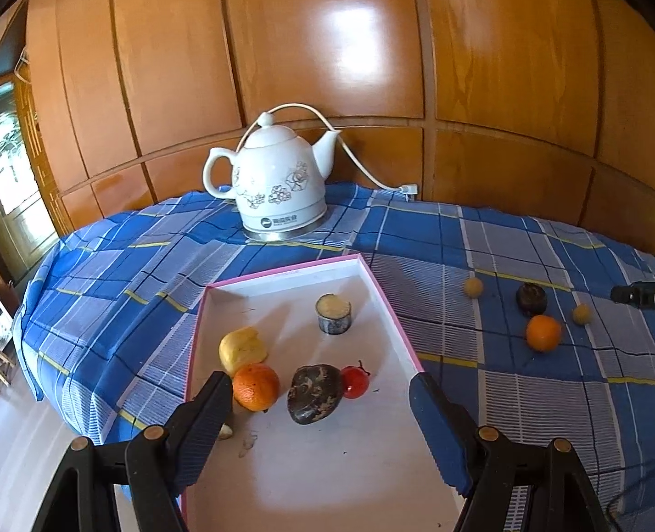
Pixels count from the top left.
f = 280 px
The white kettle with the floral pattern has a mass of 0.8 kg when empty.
What is the distance between the point at (243, 347) and the spot at pixel (390, 378), measured point to point in inches? A rough figure will do. about 5 inches
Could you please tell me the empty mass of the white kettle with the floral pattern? The white kettle has an empty mass of 0.8 kg.
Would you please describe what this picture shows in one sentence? Two dark gripper arms reach toward a white tray with a pink rim holding several fruit-like items and a small metallic cylinder, on a blue plaid cloth with a white floral kettle and more round items in front of a wooden panel wall.
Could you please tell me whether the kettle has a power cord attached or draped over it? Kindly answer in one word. Yes
Tell me how far into the scene the white floral electric kettle at (273, 186) sits, measured from the camera. Measure in inches. A rough figure will do. about 15 inches
